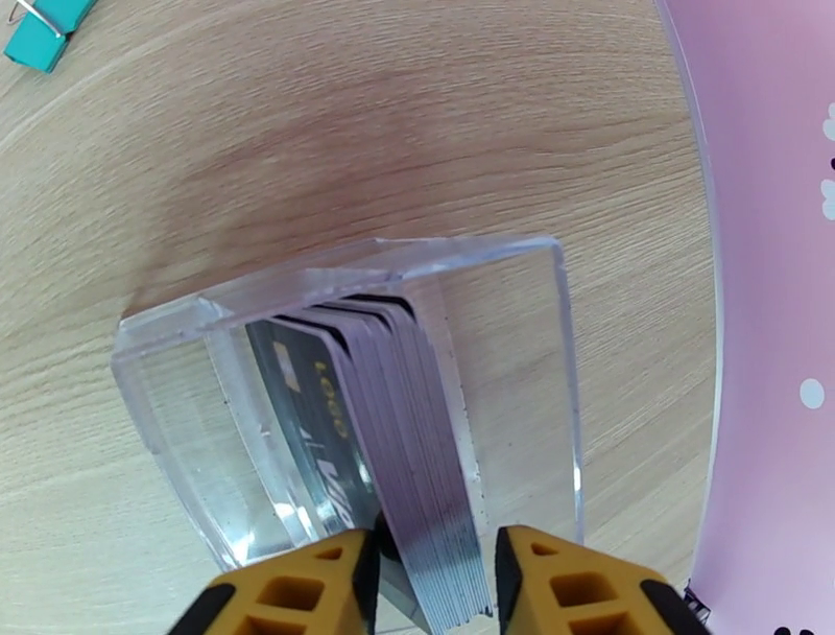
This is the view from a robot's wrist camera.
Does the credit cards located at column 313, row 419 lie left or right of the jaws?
left
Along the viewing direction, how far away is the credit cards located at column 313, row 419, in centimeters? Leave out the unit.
9.6
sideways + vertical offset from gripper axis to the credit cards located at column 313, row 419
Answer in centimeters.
2.9 left and 2.3 up
